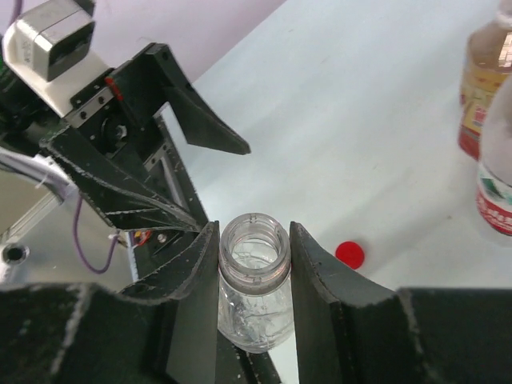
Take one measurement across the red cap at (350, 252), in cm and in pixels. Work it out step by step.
True size ≈ 3.2 cm
Endpoints: (338, 245), (363, 261)
Size in pixels = √((363 - 338)² + (261 - 245)²) = 30 px
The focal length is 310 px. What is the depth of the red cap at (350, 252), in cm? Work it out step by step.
Distance = focal length × true size / size in pixels = 310 × 3.2 / 30 = 33.1 cm
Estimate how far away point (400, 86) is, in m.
0.430
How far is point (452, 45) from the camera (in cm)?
41.8
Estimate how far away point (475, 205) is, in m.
0.316
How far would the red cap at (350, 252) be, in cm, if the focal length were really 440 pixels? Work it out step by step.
Distance = focal length × true size / size in pixels = 440 × 3.2 / 30 = 46.9 cm
